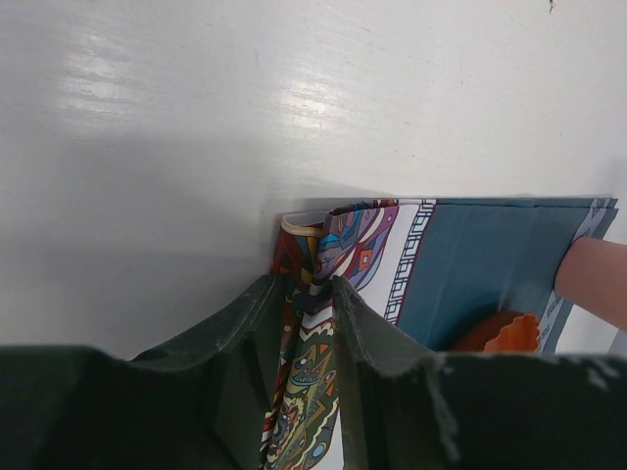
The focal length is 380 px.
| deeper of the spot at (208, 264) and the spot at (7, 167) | spot at (208, 264) |
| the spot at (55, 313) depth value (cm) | 10.7 |
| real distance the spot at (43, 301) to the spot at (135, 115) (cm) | 5.7 |
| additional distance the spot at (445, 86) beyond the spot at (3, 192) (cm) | 8.0 |
